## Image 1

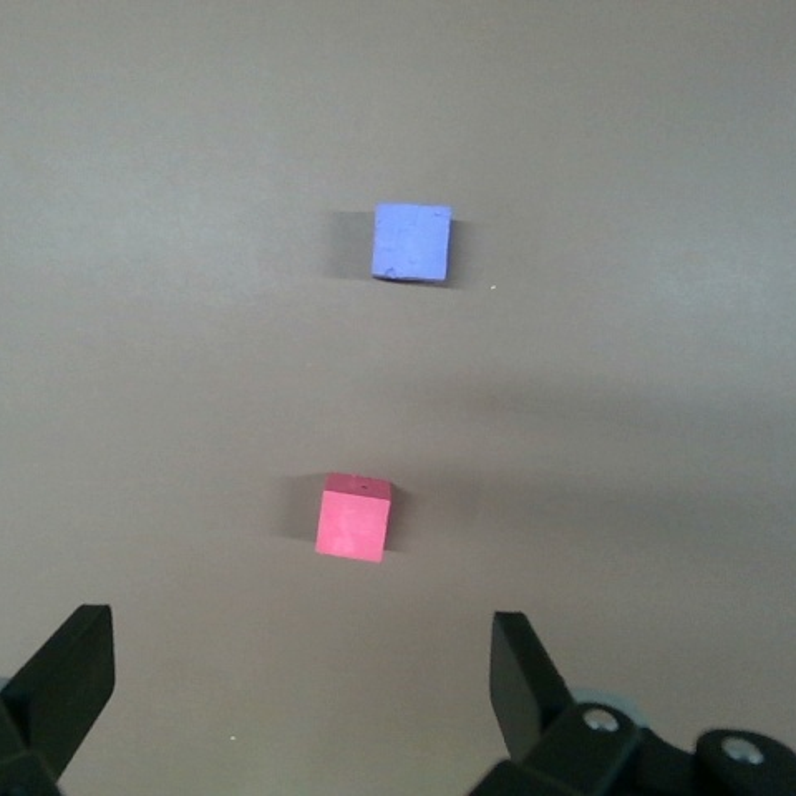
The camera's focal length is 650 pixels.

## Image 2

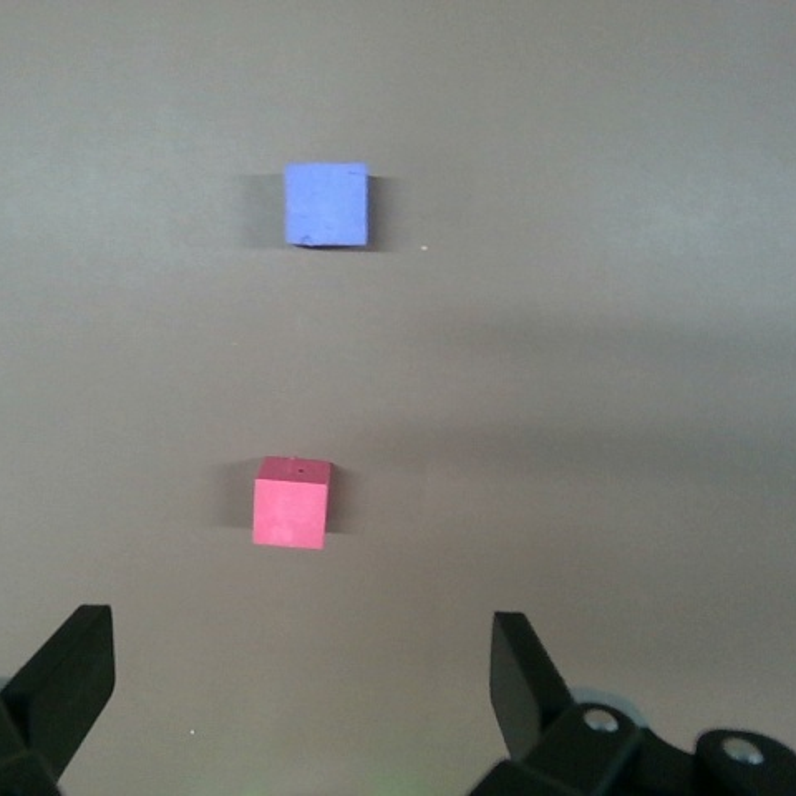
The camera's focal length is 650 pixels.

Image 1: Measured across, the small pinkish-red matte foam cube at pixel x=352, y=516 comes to 6.3 centimeters.
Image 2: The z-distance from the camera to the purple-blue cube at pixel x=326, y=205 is 48.4 centimeters.
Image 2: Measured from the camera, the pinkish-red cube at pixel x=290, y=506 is 53.8 centimeters away.
